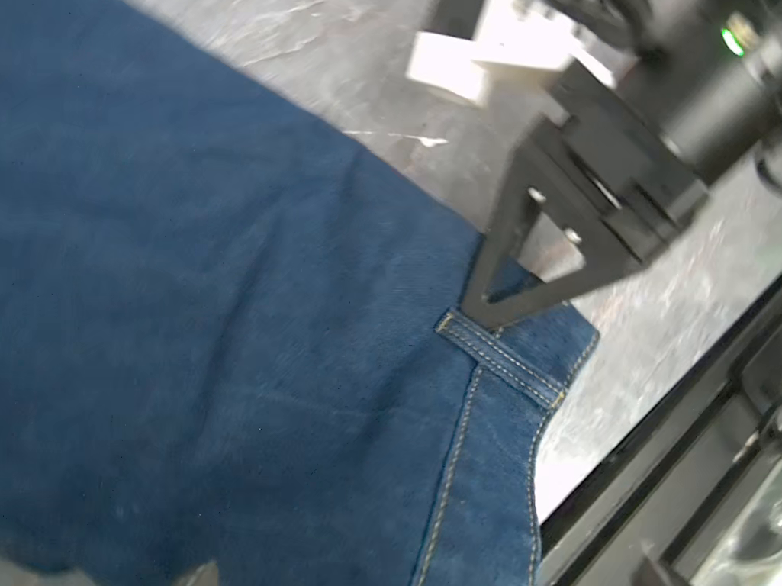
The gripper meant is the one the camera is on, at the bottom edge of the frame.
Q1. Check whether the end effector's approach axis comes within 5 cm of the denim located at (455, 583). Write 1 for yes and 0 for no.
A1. 0

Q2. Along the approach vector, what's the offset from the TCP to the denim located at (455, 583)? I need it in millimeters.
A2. The denim located at (455, 583): 61 mm.

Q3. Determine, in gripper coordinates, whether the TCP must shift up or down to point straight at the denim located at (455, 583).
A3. It's down in the gripper's frame.

